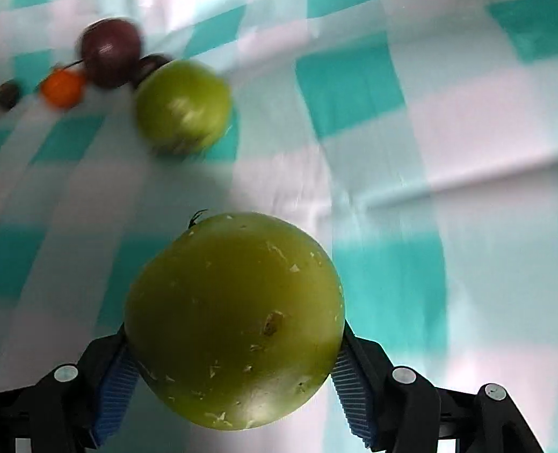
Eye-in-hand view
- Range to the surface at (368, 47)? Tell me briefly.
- Close to 137 mm.
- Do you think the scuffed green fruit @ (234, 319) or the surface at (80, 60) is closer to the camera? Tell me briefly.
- The scuffed green fruit @ (234, 319) is closer to the camera.
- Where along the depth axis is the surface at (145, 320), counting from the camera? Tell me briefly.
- I'd say 78 mm.
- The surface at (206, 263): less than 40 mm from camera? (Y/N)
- N
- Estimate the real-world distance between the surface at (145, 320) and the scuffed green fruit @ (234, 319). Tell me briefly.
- Roughly 25 mm in a straight line.
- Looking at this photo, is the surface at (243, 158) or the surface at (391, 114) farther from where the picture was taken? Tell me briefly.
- The more distant is the surface at (243, 158).
